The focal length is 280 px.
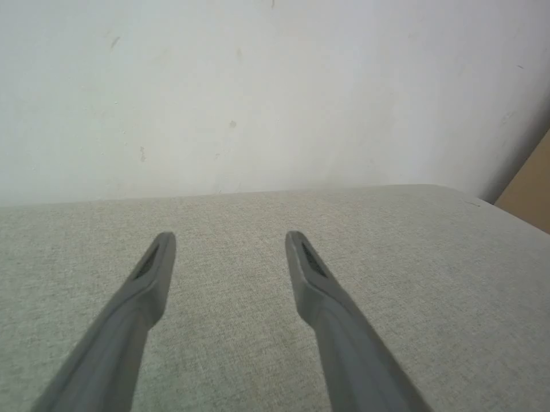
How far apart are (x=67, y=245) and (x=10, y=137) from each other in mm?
207

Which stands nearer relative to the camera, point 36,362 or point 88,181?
point 36,362

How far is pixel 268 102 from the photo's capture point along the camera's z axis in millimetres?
418

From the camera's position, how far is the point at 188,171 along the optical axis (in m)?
0.413

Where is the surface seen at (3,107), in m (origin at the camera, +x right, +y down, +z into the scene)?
(-0.287, -0.104, 0.259)

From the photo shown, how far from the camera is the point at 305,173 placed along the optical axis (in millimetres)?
538

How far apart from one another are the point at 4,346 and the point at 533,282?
1.194ft

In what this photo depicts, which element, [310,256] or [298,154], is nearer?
[310,256]

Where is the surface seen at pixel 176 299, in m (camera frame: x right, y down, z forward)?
(-0.057, 0.055, 0.160)

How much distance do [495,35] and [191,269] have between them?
75.3 centimetres

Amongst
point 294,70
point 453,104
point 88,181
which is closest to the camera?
point 88,181

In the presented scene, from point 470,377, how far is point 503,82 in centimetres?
79.5

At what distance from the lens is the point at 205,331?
0.146 meters

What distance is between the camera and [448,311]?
7.80 inches

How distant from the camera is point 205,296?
6.55 inches

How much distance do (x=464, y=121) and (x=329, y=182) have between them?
0.390m

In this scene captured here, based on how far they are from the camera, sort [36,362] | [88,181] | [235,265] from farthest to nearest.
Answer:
[88,181], [235,265], [36,362]

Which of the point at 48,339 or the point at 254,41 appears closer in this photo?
the point at 48,339

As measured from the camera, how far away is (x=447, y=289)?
0.218 metres

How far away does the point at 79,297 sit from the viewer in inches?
5.80

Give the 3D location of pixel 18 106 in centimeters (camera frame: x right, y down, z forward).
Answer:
(-27.5, -10.7, 26.6)

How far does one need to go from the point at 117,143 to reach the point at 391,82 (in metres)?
0.467

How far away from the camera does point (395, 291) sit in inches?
8.10
